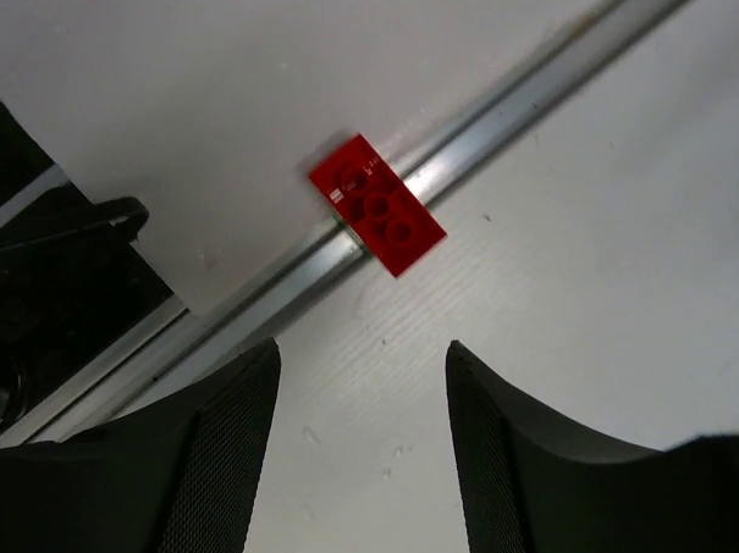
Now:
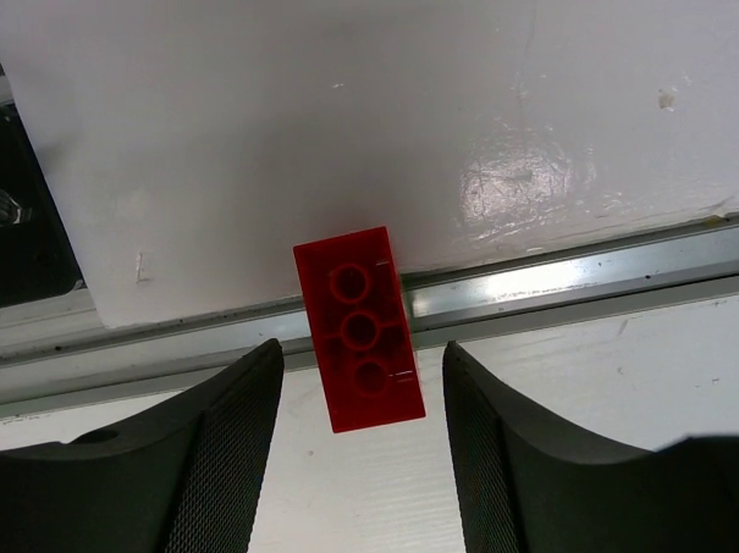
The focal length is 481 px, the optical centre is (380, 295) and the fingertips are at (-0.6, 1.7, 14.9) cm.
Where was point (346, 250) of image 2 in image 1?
[345, 158]
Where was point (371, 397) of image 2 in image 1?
[407, 243]
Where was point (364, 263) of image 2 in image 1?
[361, 162]
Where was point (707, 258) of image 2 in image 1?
[561, 74]
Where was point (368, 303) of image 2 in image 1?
[374, 186]
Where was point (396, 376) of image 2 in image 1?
[415, 223]
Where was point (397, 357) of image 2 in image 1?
[409, 208]
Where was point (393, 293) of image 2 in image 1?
[388, 171]
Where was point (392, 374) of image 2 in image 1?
[412, 222]
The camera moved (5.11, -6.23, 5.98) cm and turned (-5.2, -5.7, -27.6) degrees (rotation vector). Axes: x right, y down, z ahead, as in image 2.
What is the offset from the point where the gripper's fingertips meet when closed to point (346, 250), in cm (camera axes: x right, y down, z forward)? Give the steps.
Same point in image 1: (345, 158)
Lens distortion: small
Without the rotation = (345, 158) rotated by (5.2, 5.7, 27.6) degrees = (471, 121)
Parallax in y = 121 − 250 = -129 px
Pixels from centre = 121 − 295 = -174 px
Depth = (focal length × move down − pixels from centre × move ahead) / parallax = (481 × (-6.23) − (-174) × 5.98) / (-129) = (-2996.63 − (-1040.52)) / (-129) = -1956.11 / (-129) = 15.2 cm
Right of the camera = (x − centre x) × depth / focal length = (346 − 380) × 15.2 / 481 = -1.1 cm
Down from the camera = (y − centre y) × depth / focal length = (250 − 295) × 15.2 / 481 = -1.4 cm
Offset = (right, down, depth) − fingertips = (-1.1, -1.4, 15.2) − (-0.6, 1.7, 14.9) = (-0.5, -3.1, 0.3) cm
Between the fingers? no
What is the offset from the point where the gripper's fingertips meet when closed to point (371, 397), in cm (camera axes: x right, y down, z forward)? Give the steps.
Same point in image 1: (407, 243)
Lens distortion: small
Without the rotation = (407, 243) rotated by (5.2, 5.7, 27.6) degrees = (486, 230)
Parallax in y = 230 − 397 = -167 px
Pixels from centre = 230 − 295 = -65 px
Depth = (focal length × move down − pixels from centre × move ahead) / parallax = (481 × (-6.23) − (-65) × 5.98) / (-167) = (-2996.63 − (-388.7)) / (-167) = -2607.93 / (-167) = 15.6 cm
Right of the camera = (x − centre x) × depth / focal length = (371 − 380) × 15.6 / 481 = -0.3 cm
Down from the camera = (y − centre y) × depth / focal length = (397 − 295) × 15.6 / 481 = 3.3 cm
Offset = (right, down, depth) − fingertips = (-0.3, 3.3, 15.6) − (-0.6, 1.7, 14.9) = (0.3, 1.6, 0.7) cm
Between the fingers? maybe
